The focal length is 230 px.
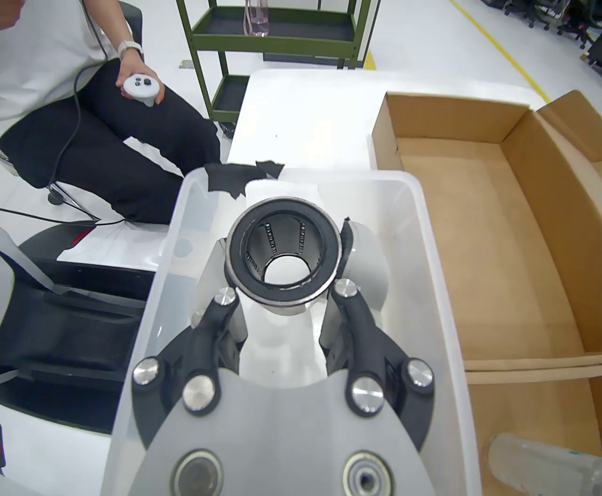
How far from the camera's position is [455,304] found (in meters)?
0.224

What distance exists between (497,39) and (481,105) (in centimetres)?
287.9

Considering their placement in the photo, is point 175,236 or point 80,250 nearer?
point 175,236

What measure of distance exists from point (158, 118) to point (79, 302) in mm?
484

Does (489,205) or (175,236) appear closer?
(175,236)

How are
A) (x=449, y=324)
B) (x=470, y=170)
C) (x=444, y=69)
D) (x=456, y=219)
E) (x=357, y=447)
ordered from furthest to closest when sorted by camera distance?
1. (x=444, y=69)
2. (x=470, y=170)
3. (x=456, y=219)
4. (x=449, y=324)
5. (x=357, y=447)

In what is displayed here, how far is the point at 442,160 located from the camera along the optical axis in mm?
314

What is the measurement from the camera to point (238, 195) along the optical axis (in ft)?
0.673

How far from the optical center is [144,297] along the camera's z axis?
594mm

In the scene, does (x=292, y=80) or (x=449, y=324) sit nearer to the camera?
(x=449, y=324)

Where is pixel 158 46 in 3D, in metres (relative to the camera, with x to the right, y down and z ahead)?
(-1.110, -1.585, 1.743)

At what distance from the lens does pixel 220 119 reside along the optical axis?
3.804 feet

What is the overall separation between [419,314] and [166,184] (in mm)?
580

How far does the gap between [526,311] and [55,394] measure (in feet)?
2.820

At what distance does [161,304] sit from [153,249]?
18.13 inches

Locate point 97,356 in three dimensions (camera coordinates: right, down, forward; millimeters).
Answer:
(-442, 268, 482)

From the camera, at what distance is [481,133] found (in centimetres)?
31.5

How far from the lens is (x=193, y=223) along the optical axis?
190 mm

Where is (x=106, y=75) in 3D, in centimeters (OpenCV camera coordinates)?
(-43.1, -37.5, 48.3)

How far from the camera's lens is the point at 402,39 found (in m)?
1.777

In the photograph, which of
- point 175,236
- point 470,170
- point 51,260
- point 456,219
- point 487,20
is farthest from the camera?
point 487,20

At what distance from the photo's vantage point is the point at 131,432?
0.384ft
